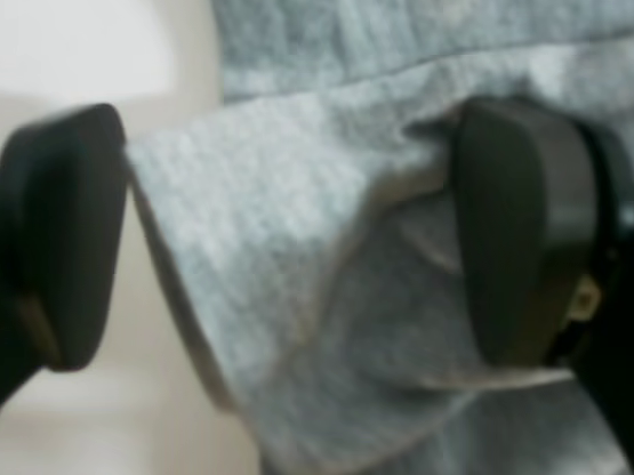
Between the point at 298,122 and the point at 569,150, which is nearer the lens?
the point at 569,150

distance camera the point at 568,319
(Unit: m)
around 0.083 meters

Distance of the point at 30,95 from the lens? (Unit: m)
around 0.157 meters

Estimate the camera's range to the point at 560,280. (Unit: m)
around 0.079 meters

Distance of the point at 298,122 relative to the point at 560,280? (Unit: m)
around 0.057 meters

From the point at 143,58, how far is the point at 580,325? (Unit: m)
around 0.113 meters

